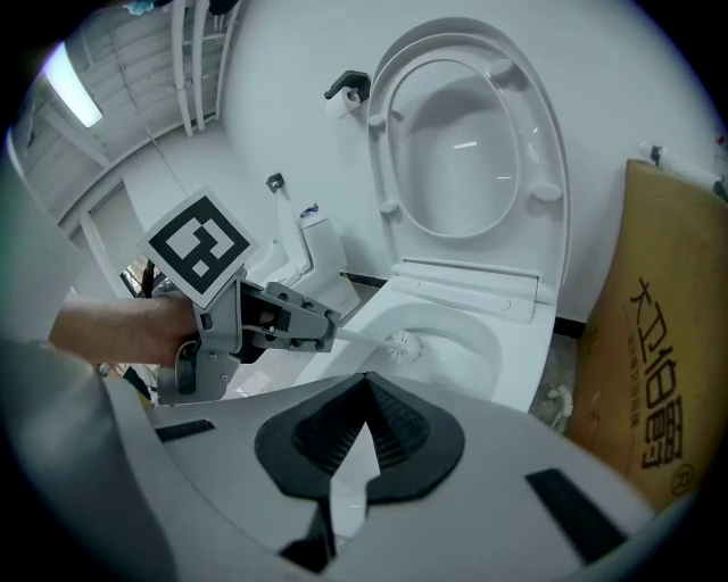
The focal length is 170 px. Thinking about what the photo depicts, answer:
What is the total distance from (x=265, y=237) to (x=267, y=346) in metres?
2.630

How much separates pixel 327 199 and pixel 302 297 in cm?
107.2

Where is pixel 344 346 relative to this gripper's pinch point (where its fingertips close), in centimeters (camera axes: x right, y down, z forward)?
(-4.0, 6.3, 23.2)

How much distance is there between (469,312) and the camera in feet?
0.963

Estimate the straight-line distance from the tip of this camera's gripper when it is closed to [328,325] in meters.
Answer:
0.116

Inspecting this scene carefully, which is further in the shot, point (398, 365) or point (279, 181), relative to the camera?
point (279, 181)

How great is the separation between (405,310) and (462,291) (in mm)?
134

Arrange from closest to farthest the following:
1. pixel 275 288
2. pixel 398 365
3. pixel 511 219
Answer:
pixel 275 288 < pixel 511 219 < pixel 398 365

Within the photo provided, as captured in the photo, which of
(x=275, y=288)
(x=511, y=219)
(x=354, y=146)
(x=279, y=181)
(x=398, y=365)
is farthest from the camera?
(x=279, y=181)

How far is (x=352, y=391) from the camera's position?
91 millimetres

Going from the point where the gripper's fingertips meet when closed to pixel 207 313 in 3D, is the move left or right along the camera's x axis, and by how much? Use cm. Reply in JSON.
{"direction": "left", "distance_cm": 9.8}

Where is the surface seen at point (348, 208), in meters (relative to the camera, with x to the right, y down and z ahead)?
(-0.111, -0.485, 0.969)

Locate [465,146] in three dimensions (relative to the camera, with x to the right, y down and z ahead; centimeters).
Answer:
(18.8, -27.4, 24.3)

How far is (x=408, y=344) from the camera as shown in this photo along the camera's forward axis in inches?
14.61

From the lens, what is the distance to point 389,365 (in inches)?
16.38

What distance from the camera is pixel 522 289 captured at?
235mm

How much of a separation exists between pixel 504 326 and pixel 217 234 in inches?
14.65

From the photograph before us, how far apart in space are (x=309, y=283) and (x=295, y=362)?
0.509 meters

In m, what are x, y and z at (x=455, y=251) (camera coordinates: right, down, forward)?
(0.180, -0.077, 0.322)

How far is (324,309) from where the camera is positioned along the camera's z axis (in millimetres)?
208

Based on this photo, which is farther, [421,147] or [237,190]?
[237,190]

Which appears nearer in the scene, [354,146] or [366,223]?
[354,146]

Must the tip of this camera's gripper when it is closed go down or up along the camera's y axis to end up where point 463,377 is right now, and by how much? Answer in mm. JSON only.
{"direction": "down", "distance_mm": 157}

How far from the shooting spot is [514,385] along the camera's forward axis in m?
0.161

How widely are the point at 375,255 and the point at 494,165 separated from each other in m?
0.859

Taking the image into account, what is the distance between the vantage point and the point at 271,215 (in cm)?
195.4

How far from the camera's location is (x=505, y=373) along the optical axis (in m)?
0.180
